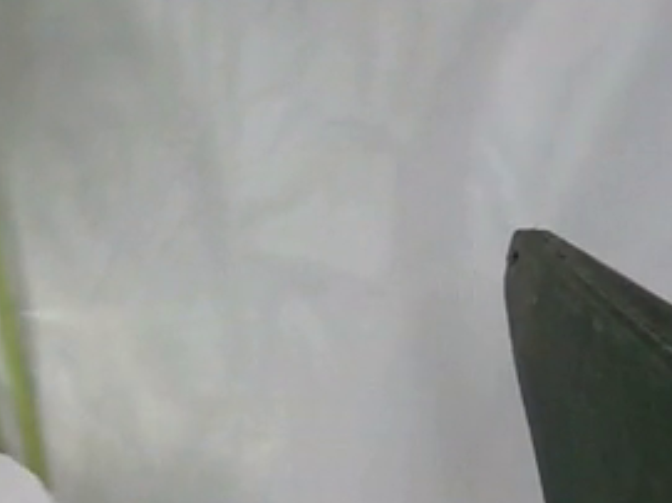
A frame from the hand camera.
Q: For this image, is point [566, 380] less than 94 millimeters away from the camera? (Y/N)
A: N
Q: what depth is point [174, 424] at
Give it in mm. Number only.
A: 358
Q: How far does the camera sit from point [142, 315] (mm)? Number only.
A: 356
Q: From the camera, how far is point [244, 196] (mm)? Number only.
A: 353
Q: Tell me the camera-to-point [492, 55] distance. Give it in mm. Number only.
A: 343
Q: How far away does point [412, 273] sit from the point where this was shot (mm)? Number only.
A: 353
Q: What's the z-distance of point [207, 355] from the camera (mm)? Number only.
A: 356
